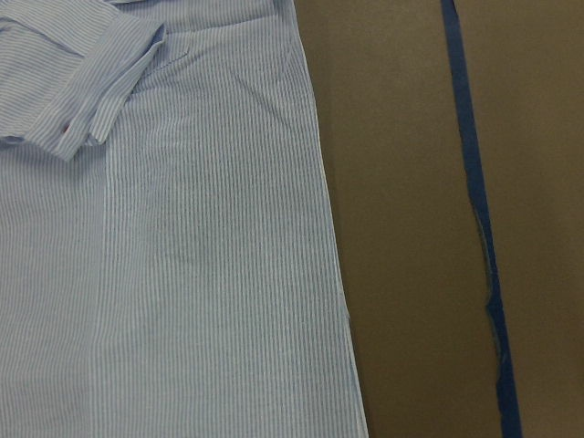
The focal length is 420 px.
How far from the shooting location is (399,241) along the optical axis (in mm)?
249

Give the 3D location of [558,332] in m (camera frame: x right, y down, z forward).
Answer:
(0.143, 0.062, 0.226)

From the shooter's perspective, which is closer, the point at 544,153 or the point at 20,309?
the point at 544,153

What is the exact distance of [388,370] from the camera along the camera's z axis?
23.4cm

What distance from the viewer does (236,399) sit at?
24.1 centimetres

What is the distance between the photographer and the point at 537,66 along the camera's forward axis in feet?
0.849

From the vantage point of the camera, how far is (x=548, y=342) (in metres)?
0.226

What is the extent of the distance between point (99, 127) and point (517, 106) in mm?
264

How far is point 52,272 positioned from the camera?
0.900 ft

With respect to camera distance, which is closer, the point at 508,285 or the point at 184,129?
the point at 508,285

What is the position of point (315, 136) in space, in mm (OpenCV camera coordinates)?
(14, -51, 265)

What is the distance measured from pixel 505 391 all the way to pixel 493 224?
3.59 inches

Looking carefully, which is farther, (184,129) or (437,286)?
(184,129)

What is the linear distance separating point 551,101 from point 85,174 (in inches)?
11.85

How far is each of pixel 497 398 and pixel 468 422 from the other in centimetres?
2.0

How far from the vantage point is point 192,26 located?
298 millimetres

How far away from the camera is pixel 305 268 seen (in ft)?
0.822

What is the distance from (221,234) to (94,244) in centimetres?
8.5

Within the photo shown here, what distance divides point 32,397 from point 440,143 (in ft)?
0.964

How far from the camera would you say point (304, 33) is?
28.8 cm

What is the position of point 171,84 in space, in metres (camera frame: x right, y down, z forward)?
(-0.085, -0.092, 0.293)
